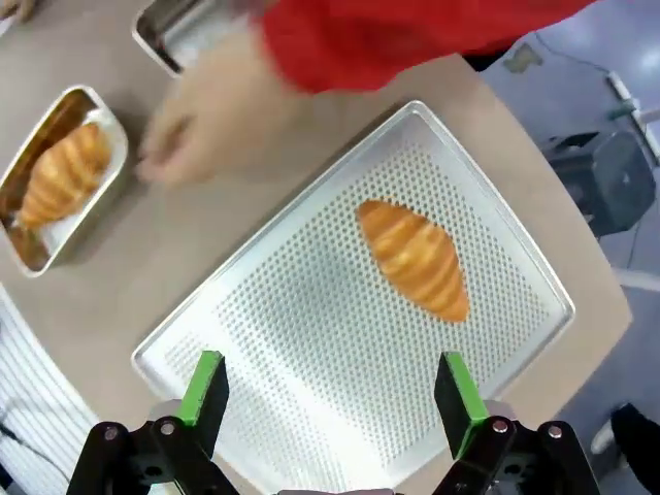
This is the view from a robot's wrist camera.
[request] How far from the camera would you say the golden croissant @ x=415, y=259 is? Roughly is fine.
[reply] 13 inches
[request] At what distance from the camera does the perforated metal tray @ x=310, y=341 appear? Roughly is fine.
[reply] 14 inches
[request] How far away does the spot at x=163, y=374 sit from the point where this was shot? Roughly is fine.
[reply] 14 inches
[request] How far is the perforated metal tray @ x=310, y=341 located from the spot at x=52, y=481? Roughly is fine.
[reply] 20 inches
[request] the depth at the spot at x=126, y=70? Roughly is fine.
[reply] 14 inches
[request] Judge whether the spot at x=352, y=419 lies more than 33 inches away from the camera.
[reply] no
